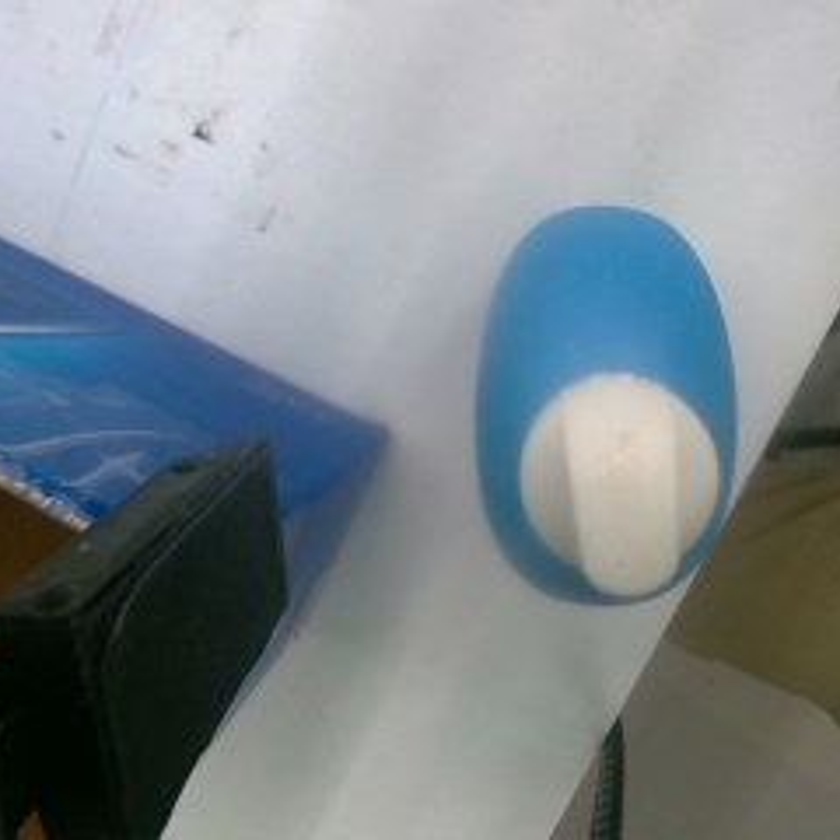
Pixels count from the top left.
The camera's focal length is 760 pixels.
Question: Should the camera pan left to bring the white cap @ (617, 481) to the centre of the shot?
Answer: no

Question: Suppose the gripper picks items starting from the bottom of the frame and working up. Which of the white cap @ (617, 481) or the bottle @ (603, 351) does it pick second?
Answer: the bottle

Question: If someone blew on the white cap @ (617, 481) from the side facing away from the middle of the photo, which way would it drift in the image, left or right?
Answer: left

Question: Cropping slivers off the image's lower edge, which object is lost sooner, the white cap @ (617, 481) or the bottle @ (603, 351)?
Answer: the white cap

